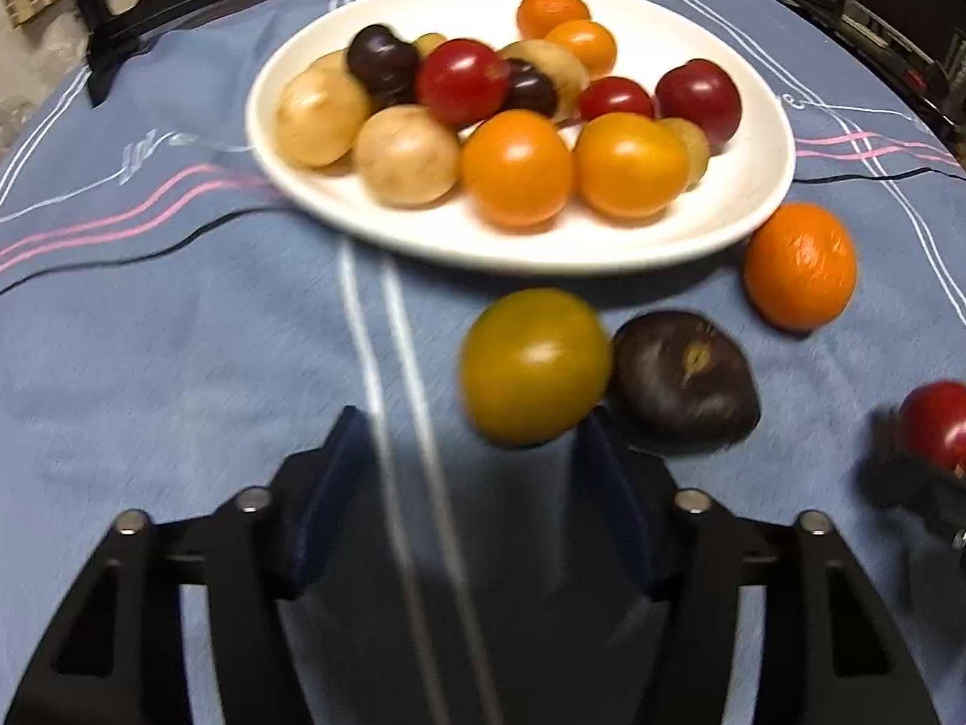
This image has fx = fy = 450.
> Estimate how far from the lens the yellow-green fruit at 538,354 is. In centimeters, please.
Estimated at 10 centimeters.
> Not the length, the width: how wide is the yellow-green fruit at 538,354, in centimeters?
4 centimeters, roughly.
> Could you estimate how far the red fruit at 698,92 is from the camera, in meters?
About 0.16 meters from the camera.
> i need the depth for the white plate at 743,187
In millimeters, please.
Somewhere near 155 millimeters.
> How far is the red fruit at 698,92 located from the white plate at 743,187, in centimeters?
~4 centimeters
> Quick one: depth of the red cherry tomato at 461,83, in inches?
It's roughly 5 inches from the lens.
